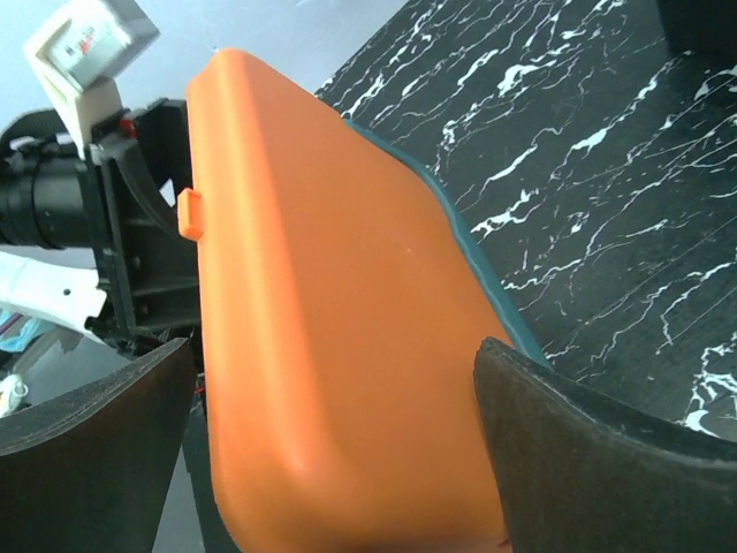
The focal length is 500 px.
Need depth of the point at 412,24 from the camera.
Answer: Approx. 65.3 cm.
what is distance between the point at 551,69 and the point at 700,391
Answer: Approx. 32.4 cm.
depth of the point at 691,260 relative to the point at 39,494, how much more
Answer: Approx. 27.6 cm.
Checking: how far is the point at 700,391 from my camera right now?
Answer: Approx. 30.9 cm.
the camera and the point at 551,69 more than 30 cm apart?
Answer: Yes.
For the point at 206,281 and the point at 81,182, whose distance to the camera is larger?
Answer: The point at 81,182.
